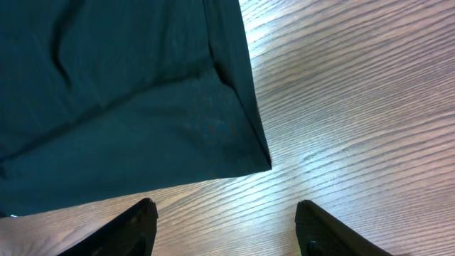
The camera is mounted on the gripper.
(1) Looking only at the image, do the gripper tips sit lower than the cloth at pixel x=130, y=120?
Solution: Yes.
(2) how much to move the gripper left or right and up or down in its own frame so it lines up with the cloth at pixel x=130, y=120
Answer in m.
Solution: Left: 0.127 m / down: 0.047 m.
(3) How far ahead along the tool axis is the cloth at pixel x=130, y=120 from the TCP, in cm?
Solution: 20.7 cm.
